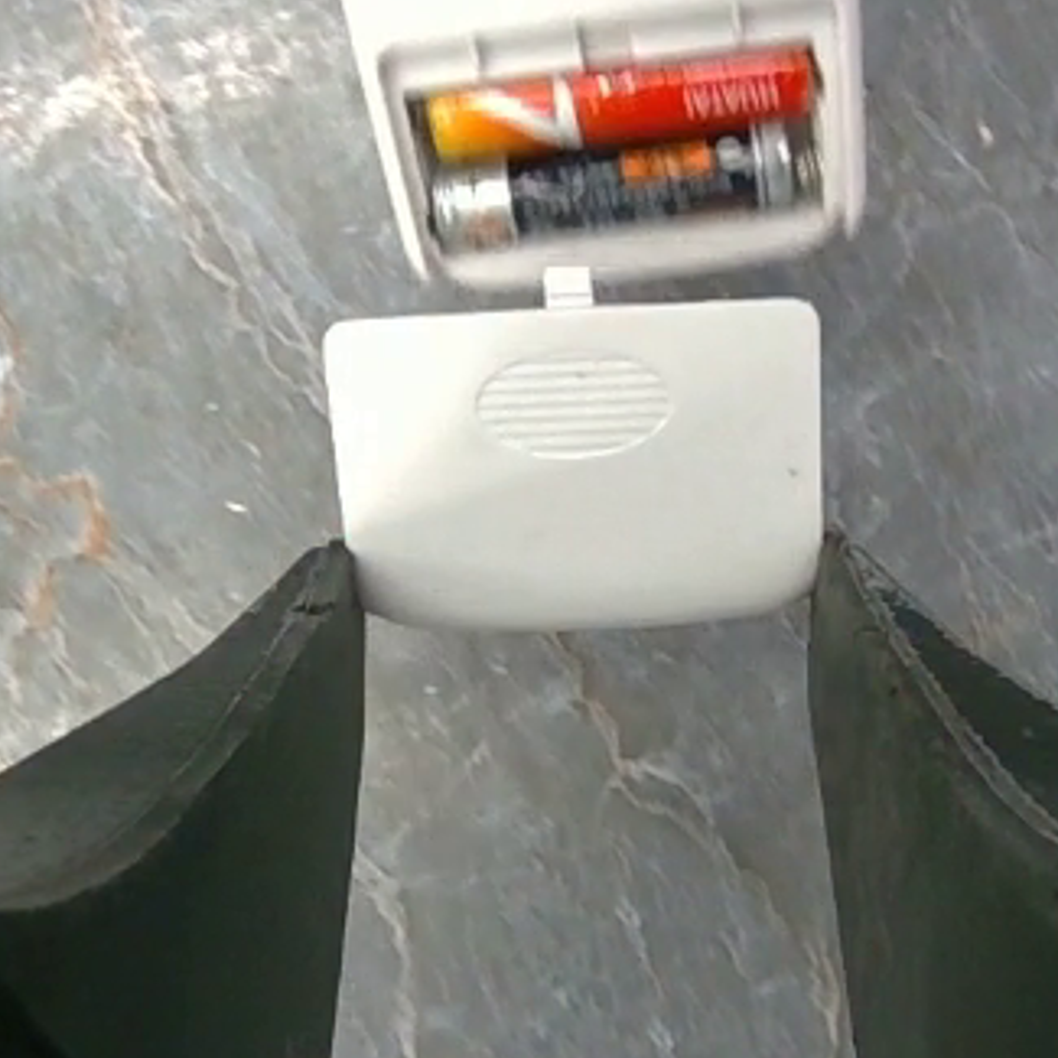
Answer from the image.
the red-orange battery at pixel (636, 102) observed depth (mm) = 150
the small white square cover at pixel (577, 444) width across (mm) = 33
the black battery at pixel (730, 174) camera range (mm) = 155
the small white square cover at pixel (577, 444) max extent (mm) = 48
